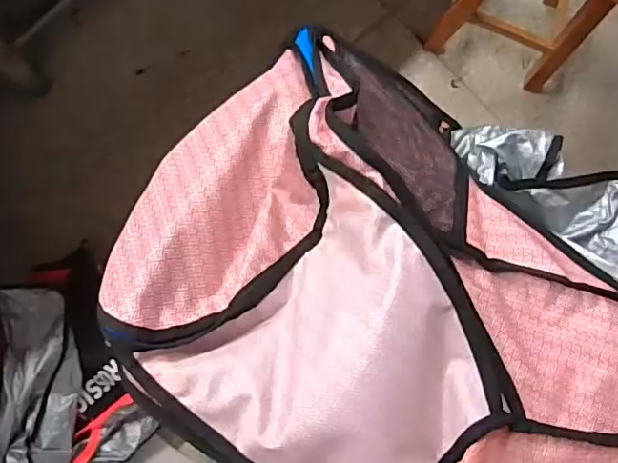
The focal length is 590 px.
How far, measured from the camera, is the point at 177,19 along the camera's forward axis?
1183 mm

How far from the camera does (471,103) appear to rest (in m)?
1.179

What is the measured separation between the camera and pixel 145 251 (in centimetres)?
45.9

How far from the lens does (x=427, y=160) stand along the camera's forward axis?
0.536m

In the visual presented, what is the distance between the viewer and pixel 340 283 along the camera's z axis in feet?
1.501

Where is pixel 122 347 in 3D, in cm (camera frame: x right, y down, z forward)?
(-14.4, 9.1, 43.0)

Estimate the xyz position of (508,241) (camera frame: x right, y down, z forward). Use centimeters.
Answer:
(17.7, 1.0, 49.8)

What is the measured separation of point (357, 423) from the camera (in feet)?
1.310

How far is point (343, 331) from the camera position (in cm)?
42.5

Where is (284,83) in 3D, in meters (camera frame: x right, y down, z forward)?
(-0.025, -0.149, 0.575)

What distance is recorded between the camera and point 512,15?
49.29 inches

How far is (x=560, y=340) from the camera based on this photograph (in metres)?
0.459

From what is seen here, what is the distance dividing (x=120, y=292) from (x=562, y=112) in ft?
3.595
